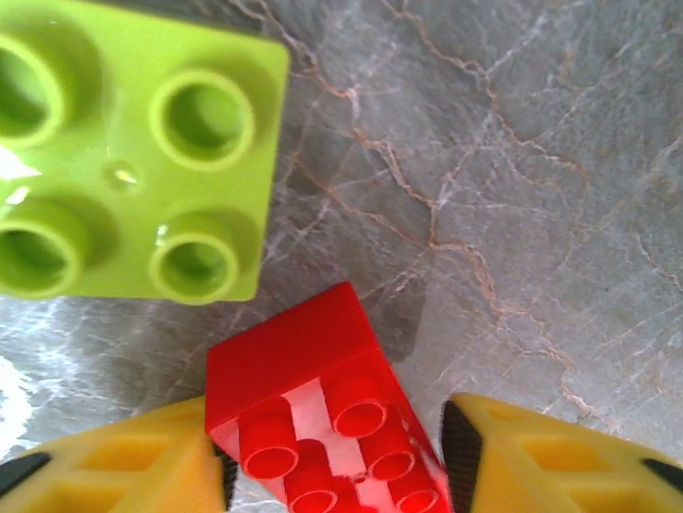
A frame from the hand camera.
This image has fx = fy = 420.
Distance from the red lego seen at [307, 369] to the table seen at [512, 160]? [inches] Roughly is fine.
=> 2 inches
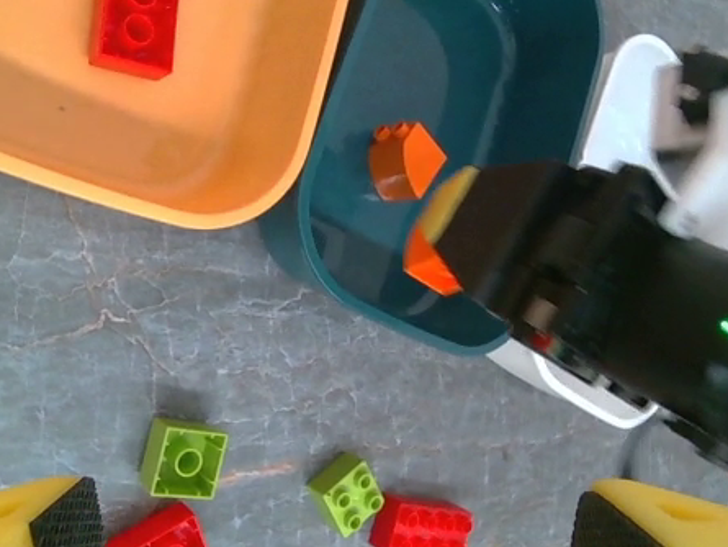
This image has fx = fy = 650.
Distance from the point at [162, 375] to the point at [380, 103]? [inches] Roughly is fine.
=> 8 inches
